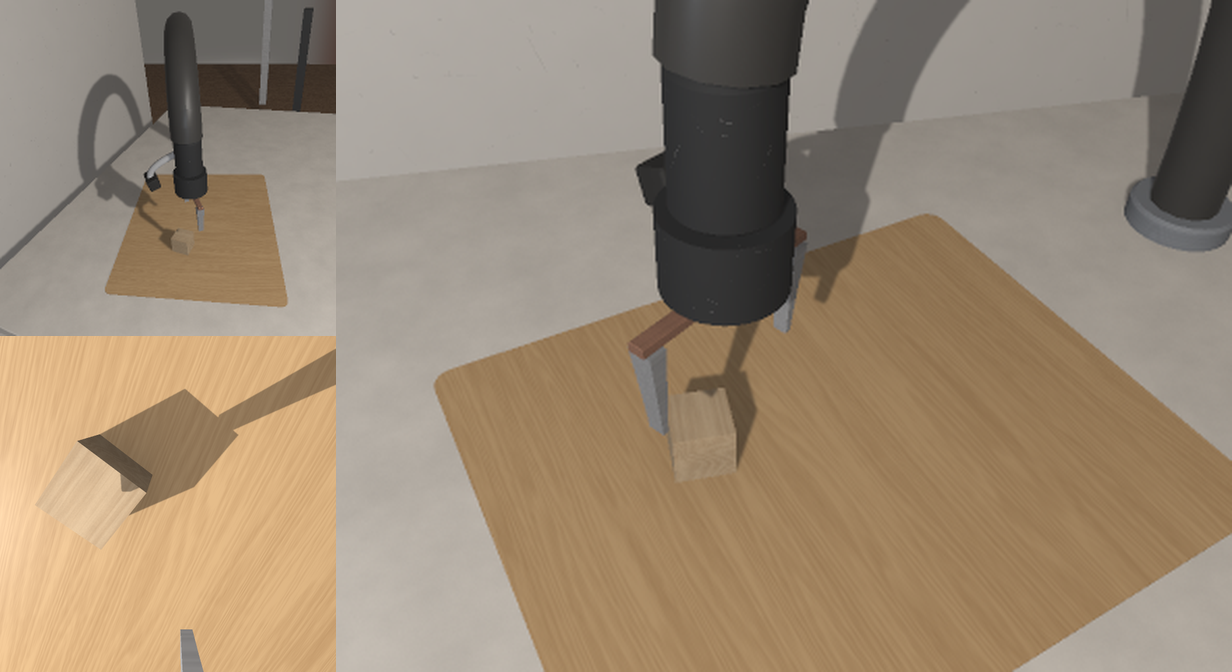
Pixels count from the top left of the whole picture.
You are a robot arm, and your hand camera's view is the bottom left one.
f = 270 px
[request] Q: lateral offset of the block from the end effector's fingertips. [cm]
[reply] right: 1.1 cm
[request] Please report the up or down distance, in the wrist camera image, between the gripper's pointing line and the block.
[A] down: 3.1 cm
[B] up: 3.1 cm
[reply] B
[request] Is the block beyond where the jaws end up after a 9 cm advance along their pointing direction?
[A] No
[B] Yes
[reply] A
